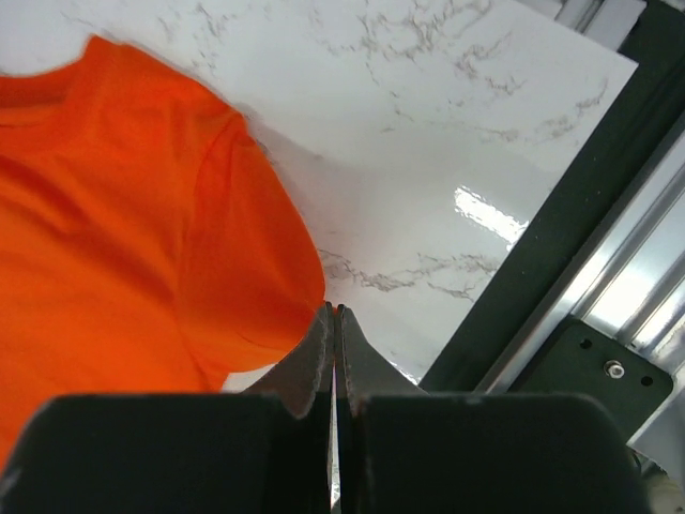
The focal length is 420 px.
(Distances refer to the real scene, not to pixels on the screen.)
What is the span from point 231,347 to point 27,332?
7.47 inches

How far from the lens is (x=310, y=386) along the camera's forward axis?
0.080 meters

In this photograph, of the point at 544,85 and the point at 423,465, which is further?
the point at 544,85

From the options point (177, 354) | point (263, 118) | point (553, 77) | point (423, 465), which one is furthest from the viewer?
point (177, 354)

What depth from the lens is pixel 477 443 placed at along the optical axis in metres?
0.032

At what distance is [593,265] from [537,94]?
0.106 m

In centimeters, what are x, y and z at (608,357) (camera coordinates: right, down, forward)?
(16.0, 5.9, 24.8)

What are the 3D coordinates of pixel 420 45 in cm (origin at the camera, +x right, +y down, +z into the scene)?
(4.8, -12.7, 24.8)

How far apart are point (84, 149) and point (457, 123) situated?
26.1cm

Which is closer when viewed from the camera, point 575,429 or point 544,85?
point 575,429

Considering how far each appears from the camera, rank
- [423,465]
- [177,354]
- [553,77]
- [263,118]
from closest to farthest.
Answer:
1. [423,465]
2. [553,77]
3. [263,118]
4. [177,354]

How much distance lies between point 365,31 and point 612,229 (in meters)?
0.189

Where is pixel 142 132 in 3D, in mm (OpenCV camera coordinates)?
(-137, -87, 288)

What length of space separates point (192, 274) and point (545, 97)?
0.250 meters

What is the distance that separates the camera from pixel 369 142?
0.264 meters

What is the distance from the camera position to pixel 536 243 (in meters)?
0.257

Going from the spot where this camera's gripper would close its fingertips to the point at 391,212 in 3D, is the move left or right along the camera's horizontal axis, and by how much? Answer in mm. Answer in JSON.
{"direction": "right", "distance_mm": 34}

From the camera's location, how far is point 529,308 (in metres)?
0.265

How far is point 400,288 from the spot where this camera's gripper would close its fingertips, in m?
0.132

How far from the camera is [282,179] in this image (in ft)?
0.915

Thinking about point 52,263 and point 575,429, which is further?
point 52,263

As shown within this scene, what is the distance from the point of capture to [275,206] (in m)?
0.269

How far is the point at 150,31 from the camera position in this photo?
0.921ft

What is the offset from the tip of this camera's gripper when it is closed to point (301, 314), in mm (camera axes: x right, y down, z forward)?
(-23, 15, 117)

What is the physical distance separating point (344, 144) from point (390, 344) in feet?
0.443

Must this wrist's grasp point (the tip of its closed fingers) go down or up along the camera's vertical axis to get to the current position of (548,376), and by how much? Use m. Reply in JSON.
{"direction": "down", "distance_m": 0.053}

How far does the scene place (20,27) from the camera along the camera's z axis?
0.985 ft
